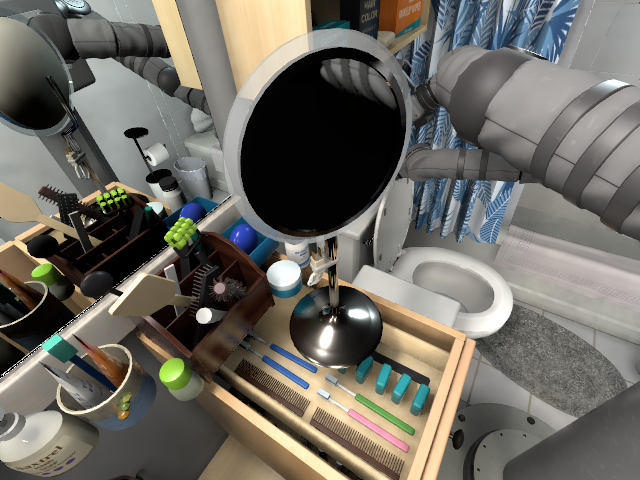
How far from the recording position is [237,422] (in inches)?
24.87

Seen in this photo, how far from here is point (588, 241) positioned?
1.728 meters

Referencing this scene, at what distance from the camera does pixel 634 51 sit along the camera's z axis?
4.528 ft

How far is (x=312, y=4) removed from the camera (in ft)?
2.416

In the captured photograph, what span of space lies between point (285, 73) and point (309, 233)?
171 mm

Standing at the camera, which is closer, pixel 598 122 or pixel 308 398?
pixel 598 122

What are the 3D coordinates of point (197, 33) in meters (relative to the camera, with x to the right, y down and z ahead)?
(-0.206, -0.347, 0.531)

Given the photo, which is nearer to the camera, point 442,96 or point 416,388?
point 442,96

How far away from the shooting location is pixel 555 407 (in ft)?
4.003

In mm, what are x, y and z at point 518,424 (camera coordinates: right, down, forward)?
(723, 672, 1152)

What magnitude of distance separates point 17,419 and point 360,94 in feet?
1.755

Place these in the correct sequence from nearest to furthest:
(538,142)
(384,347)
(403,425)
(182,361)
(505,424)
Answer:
(538,142)
(182,361)
(403,425)
(384,347)
(505,424)

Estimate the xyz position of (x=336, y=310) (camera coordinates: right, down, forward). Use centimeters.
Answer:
(2.8, 12.0, 53.7)

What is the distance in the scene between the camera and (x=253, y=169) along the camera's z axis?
0.960 ft

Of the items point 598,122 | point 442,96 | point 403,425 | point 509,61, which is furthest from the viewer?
point 403,425

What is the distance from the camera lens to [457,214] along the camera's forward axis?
56.78 inches

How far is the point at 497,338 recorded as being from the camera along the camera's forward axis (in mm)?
1431

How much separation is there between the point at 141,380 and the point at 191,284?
0.160 metres

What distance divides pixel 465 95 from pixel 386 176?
4.55 inches

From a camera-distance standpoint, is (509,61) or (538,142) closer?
(538,142)

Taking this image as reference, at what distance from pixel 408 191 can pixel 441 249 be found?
31.6cm

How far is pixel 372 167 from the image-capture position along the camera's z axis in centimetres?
36.9

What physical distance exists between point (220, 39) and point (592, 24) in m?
1.715
